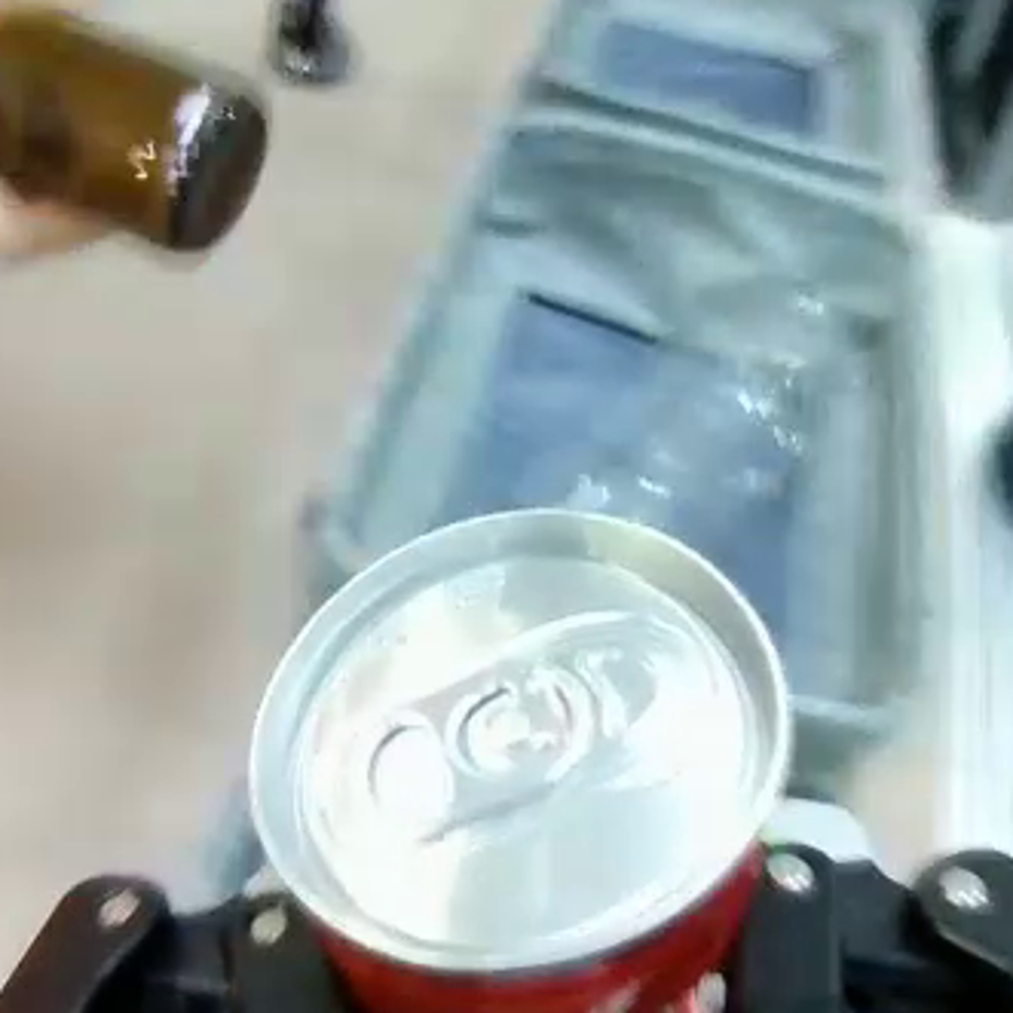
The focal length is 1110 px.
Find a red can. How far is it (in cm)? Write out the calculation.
Position in the image: (521, 742)
Endpoints: (312, 917), (762, 633)
Size in pixels = √((762 − 312)² + (917 − 633)²) = 532 px
True size ≈ 4.8 cm
Distance = focal length × true size ÷ size in pixels = 1110 × 4.8 ÷ 532 = 10.0 cm
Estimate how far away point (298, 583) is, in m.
0.465
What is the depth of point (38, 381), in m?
0.525
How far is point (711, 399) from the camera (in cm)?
53.3
